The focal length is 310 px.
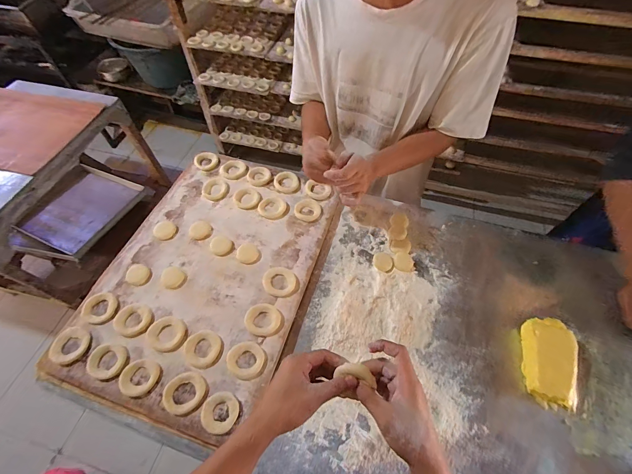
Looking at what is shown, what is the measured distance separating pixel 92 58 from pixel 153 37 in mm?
692

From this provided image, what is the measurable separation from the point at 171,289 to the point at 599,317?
901 mm

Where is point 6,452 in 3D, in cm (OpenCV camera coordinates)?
(-124.4, 86.7, 123.0)

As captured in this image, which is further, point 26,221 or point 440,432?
point 26,221

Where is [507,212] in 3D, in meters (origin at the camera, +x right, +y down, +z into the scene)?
(1.174, -0.149, 1.875)

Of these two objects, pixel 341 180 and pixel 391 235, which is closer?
pixel 341 180

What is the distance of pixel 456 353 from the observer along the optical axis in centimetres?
59.0

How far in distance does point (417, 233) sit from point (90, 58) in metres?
2.43

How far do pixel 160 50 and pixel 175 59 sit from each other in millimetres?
84

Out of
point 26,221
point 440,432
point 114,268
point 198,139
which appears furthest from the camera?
point 198,139

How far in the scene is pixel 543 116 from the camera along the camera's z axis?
133.5 cm

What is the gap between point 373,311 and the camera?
62.8cm

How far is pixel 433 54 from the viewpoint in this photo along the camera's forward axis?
0.59 meters

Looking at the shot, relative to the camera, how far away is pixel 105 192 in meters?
1.71

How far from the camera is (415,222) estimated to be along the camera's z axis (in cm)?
73.4

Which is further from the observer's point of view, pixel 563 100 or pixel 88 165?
pixel 88 165

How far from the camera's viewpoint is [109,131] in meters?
2.28

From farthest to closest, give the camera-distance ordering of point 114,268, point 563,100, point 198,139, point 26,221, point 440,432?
point 198,139 > point 26,221 > point 563,100 > point 114,268 > point 440,432

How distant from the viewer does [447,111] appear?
0.66m

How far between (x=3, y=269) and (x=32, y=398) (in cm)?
62.4

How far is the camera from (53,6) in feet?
5.51

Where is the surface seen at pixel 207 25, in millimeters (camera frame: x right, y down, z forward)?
(-561, -1092, 1576)

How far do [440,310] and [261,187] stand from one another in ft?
1.68
